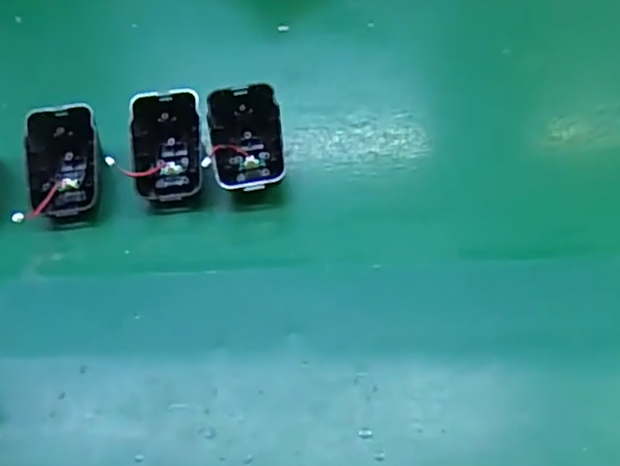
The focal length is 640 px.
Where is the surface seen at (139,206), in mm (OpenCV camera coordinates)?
(-109, -17, 409)

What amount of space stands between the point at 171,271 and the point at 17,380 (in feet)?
0.33

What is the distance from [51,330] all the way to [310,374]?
5.78 inches

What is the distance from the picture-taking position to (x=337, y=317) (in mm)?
341

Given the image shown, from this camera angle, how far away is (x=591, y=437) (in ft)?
0.96

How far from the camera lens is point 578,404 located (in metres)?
0.30

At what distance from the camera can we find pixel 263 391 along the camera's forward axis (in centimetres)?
32.2

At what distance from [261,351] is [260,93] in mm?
166

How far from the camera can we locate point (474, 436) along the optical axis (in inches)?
11.86

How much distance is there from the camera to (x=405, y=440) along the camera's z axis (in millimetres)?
303

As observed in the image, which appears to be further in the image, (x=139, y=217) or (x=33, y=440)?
(x=139, y=217)

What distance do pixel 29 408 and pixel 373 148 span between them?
25.3 centimetres

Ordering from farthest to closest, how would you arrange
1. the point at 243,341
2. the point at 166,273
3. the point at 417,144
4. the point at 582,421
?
the point at 417,144, the point at 166,273, the point at 243,341, the point at 582,421

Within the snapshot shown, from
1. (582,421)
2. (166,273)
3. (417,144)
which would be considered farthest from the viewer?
(417,144)

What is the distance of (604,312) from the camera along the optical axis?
1.083ft

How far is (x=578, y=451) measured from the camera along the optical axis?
0.957 ft

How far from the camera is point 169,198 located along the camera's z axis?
400 mm

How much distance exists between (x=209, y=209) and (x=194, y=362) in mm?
109

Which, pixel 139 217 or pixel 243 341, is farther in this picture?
pixel 139 217

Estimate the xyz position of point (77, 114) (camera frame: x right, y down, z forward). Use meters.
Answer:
(-0.146, -0.075, 0.403)

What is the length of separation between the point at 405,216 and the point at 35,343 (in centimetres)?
22.0

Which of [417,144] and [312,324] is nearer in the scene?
[312,324]

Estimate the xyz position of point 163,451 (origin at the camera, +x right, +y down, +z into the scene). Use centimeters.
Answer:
(-7.0, 10.5, 30.9)
